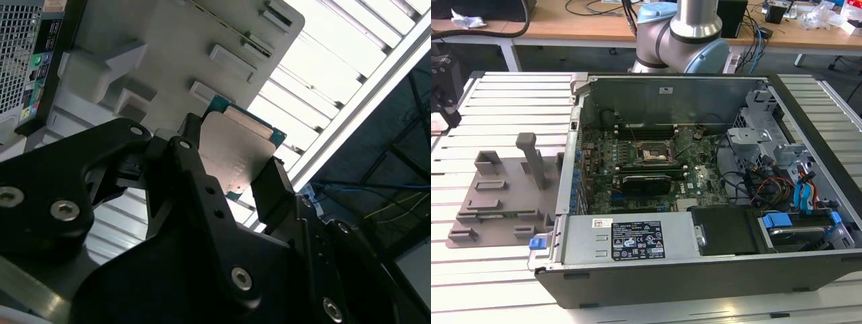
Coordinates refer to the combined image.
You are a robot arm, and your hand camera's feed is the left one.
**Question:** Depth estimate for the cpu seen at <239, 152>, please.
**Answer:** The depth is 14.4 centimeters.

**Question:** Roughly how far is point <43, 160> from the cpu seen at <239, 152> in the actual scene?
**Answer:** Close to 9.5 centimeters.

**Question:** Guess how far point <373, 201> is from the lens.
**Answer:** Around 138.3 centimeters.

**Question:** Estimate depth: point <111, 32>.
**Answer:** It's roughly 30.0 centimeters from the lens.

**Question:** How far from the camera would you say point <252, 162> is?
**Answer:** 14.7 centimeters or so.

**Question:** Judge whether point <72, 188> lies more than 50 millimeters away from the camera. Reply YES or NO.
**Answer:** YES

